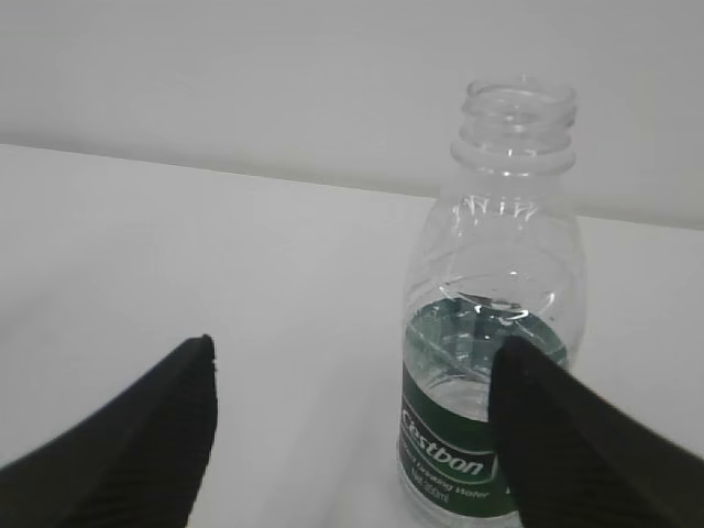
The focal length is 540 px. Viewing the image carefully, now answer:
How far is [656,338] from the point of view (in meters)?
0.313

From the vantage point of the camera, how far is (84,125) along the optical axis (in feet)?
1.850

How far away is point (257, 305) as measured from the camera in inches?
13.92

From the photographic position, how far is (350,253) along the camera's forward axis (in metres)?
0.401

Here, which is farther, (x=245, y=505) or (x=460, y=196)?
(x=460, y=196)

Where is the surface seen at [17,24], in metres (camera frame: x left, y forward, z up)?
(0.322, 0.517, 0.209)

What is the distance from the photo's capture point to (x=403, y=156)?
46.8cm

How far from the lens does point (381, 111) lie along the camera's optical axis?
0.450 m

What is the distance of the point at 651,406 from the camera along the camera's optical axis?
27.2 cm

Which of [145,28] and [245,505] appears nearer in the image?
[245,505]

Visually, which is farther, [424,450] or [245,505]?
[245,505]

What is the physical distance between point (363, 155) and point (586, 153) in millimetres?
182

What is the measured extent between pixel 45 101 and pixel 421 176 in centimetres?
39.8

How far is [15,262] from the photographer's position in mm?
403

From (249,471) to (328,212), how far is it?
24.2 centimetres

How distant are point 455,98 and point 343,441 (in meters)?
0.279

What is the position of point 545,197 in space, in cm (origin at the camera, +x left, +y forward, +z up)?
(-15.7, 44.7, 3.8)

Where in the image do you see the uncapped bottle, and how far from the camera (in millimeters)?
(491, 319), 165 millimeters
